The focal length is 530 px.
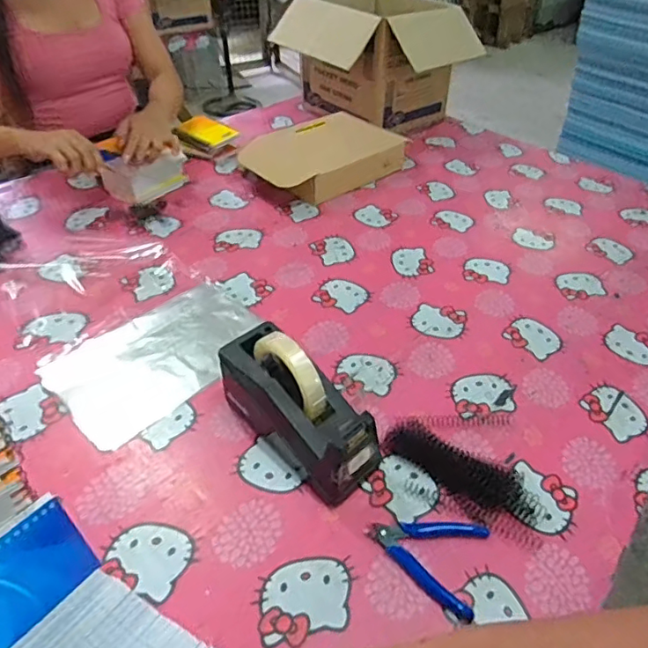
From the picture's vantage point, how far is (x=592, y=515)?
0.58 metres

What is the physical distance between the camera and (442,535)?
0.57 meters

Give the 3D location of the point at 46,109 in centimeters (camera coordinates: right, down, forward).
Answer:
(-55.9, -44.0, 109.7)

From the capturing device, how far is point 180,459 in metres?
0.64

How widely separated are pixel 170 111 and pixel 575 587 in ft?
3.49

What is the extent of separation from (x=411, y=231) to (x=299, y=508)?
22.64 inches

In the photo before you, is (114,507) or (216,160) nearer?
(114,507)

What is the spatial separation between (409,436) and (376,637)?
0.20 m

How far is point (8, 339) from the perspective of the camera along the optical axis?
78.2cm

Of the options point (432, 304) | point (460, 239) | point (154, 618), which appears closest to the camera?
point (154, 618)

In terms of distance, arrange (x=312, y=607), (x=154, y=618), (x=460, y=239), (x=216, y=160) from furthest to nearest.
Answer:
(x=216, y=160) > (x=460, y=239) > (x=312, y=607) > (x=154, y=618)

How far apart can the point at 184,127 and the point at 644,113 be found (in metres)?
1.55

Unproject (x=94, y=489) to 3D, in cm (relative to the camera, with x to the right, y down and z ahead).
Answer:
(-23.9, 17.2, 62.1)

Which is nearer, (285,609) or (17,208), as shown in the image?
(285,609)

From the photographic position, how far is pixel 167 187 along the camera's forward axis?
3.592ft

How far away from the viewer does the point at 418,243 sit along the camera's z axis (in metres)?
0.96

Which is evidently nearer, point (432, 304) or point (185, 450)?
point (185, 450)

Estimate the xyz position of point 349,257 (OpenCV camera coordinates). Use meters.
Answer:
(0.048, -0.120, 0.925)

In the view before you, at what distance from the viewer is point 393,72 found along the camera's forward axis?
3.849 ft

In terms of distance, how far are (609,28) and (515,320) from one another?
1421mm

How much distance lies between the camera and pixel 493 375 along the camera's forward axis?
717 mm

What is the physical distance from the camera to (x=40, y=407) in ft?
2.31

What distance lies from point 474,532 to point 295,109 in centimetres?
122.3
